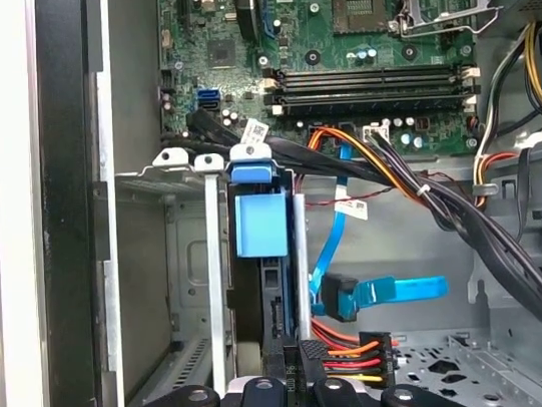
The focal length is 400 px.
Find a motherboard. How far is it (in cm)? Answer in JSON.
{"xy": [290, 45], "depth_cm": 31.3}
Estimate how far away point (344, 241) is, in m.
0.326
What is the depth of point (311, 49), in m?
0.312
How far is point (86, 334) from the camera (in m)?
0.154
